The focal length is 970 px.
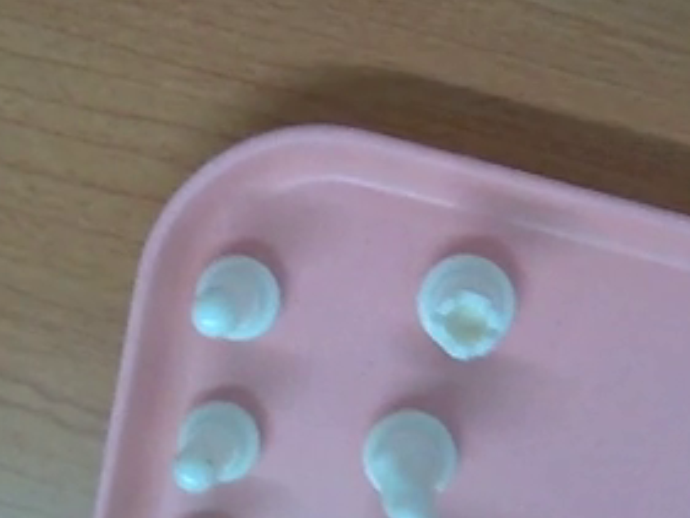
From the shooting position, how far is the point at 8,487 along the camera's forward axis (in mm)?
199

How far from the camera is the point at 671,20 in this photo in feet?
0.568

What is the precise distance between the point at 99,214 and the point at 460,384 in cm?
7.6

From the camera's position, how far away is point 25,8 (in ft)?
0.614

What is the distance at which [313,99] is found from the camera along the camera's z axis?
0.599 feet

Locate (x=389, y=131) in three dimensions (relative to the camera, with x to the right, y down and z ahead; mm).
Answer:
(8, -23, 181)

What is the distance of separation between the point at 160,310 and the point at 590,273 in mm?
80

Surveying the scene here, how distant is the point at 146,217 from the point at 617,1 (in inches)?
3.76

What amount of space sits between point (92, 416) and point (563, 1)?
120 mm

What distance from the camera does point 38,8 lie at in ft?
0.613

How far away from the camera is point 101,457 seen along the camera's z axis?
0.196 meters

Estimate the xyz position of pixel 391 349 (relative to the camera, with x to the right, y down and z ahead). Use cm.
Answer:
(0.9, 1.7, 18.3)

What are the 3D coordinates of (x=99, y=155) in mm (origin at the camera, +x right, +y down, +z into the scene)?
(-46, -19, 188)

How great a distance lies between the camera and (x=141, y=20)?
7.27 inches

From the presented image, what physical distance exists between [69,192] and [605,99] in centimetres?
10.2

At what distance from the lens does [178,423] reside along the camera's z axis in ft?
0.615

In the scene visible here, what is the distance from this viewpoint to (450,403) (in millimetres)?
183

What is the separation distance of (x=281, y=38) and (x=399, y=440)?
3.07 inches
